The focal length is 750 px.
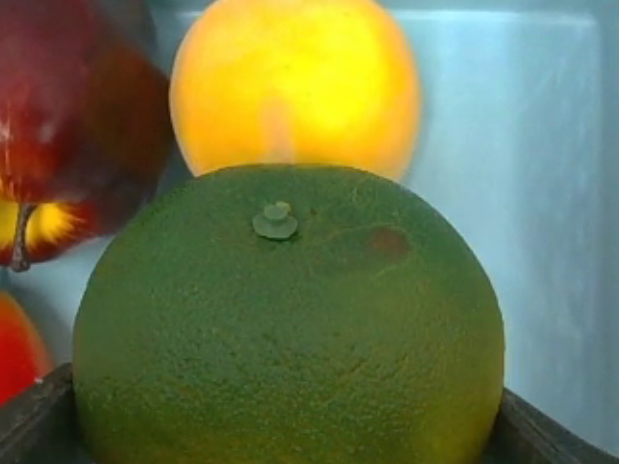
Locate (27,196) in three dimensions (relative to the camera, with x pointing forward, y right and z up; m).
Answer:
(0.162, -0.061, 0.008)

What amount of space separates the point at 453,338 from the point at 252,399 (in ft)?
0.10

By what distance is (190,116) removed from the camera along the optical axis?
0.17 m

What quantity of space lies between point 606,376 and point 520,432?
87 millimetres

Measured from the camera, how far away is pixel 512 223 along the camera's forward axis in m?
0.21

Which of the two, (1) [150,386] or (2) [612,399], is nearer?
(1) [150,386]

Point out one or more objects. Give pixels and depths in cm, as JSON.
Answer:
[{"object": "green fruit", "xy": [290, 286], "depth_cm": 10.8}]

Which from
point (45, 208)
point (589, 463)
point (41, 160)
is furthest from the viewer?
point (45, 208)

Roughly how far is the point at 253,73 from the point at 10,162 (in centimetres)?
5.4

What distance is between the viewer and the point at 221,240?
11.3cm

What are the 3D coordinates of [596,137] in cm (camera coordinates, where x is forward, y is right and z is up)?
(21.3, 8.0, 2.6)

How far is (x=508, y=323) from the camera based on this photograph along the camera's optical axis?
8.00 inches

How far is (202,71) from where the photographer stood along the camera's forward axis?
0.547ft

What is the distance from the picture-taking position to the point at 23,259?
0.592 feet

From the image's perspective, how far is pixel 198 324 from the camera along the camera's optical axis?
107 mm

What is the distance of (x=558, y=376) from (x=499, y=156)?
0.06 metres

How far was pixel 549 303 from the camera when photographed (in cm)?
20.3

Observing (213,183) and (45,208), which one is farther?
(45,208)
